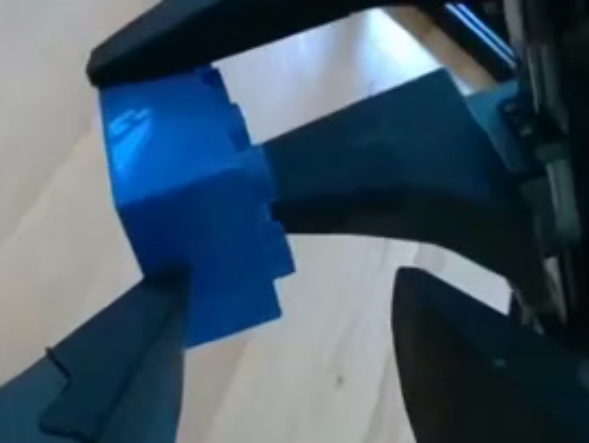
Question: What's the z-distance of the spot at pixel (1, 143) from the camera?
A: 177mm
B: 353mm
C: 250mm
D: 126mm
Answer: B: 353mm

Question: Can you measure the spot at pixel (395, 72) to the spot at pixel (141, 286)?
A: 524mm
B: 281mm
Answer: A: 524mm

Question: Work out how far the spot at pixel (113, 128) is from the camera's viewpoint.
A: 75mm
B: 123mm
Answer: B: 123mm

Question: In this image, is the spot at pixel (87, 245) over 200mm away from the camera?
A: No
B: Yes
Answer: B: Yes

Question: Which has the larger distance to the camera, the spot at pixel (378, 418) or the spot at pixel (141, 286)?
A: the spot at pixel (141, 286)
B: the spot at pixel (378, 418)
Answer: B: the spot at pixel (378, 418)

